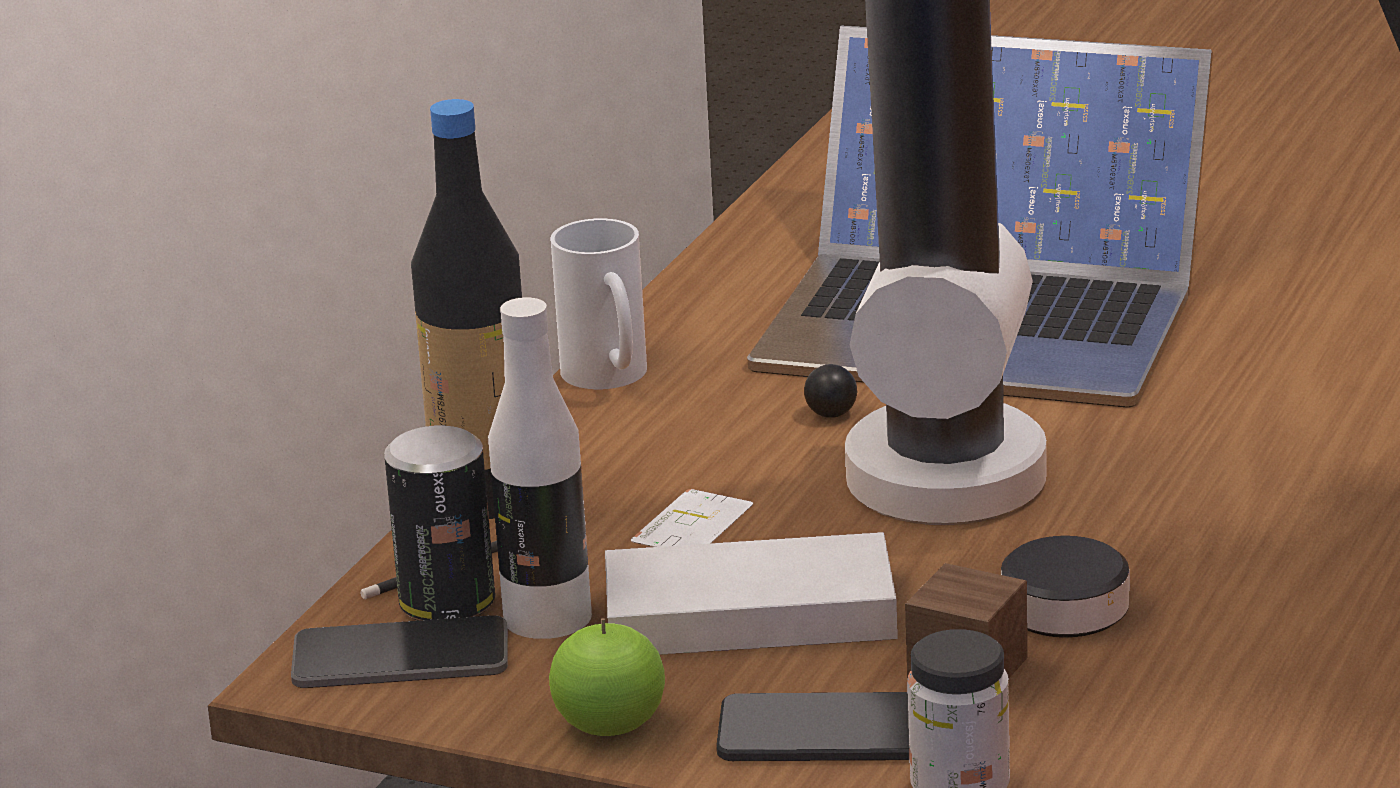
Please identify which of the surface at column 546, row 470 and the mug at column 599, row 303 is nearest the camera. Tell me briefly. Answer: I'd say the surface at column 546, row 470.
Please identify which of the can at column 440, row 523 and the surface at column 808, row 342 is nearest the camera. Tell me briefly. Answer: I'd say the can at column 440, row 523.
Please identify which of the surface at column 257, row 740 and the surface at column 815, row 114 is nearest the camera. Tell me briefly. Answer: I'd say the surface at column 257, row 740.
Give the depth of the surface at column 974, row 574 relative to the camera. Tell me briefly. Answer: About 2.37 m.
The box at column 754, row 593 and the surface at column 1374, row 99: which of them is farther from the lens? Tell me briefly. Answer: The surface at column 1374, row 99 is further away.
